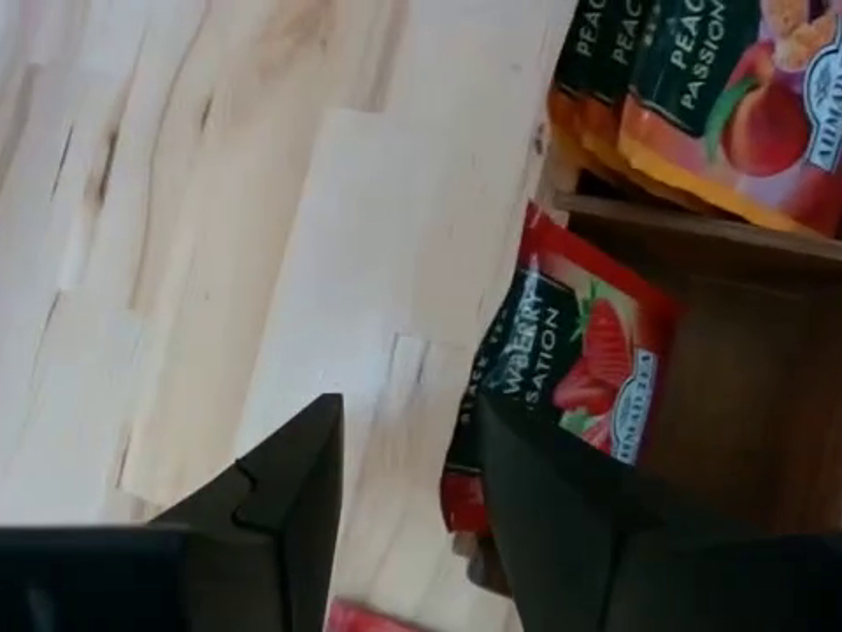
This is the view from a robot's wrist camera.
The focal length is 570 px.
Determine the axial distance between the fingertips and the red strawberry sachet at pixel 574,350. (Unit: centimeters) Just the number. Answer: 1.7
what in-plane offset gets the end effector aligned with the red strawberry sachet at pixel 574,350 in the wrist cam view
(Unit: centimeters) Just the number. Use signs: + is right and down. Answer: [+3.6, -0.8]
